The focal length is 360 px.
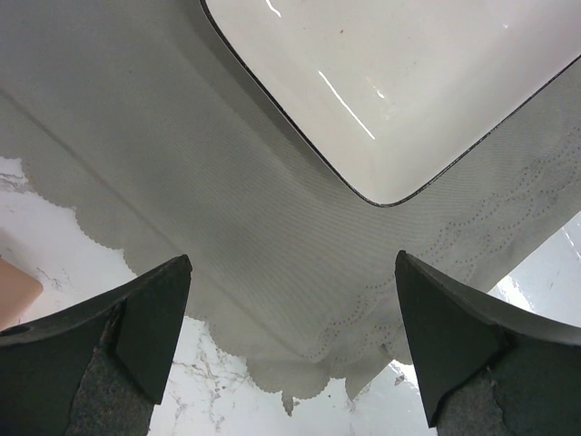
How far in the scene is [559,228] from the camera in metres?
0.245

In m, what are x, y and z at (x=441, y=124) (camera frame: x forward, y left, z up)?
(0.200, -0.083, 0.053)

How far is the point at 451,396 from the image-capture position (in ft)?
0.316

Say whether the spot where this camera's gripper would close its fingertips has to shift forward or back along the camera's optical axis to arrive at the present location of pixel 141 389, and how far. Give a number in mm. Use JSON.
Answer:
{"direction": "back", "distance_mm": 49}

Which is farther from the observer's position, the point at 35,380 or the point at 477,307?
the point at 477,307

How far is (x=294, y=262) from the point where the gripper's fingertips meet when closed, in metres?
0.085

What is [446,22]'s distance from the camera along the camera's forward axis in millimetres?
186

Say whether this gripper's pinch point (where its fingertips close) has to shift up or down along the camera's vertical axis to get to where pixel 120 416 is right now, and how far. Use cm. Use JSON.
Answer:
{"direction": "down", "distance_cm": 3.1}

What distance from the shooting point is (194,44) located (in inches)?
7.35

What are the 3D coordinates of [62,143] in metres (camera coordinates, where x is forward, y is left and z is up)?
(0.196, 0.130, 0.042)

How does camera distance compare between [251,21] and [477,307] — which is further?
[251,21]

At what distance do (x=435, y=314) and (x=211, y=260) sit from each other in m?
0.153

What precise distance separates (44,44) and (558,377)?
0.239 metres

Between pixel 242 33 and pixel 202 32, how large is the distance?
29 millimetres

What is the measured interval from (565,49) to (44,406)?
266 mm

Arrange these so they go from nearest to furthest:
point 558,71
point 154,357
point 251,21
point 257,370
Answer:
point 154,357
point 251,21
point 558,71
point 257,370

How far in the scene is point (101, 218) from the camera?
0.215m

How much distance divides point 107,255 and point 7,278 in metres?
0.057

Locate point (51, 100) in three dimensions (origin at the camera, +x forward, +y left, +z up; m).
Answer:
(0.187, 0.130, 0.063)

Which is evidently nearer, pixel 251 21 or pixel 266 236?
pixel 251 21

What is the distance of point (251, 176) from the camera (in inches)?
8.36

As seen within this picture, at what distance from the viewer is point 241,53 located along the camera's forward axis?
169 mm

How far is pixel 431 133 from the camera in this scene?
20.1 cm

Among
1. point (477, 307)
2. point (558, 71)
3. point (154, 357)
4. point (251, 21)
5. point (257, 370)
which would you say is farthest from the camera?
point (257, 370)

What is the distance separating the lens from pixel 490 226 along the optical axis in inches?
9.52

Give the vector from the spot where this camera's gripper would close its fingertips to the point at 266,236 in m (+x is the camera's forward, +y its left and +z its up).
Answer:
(0.076, 0.017, 0.008)

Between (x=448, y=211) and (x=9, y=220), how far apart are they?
275 millimetres
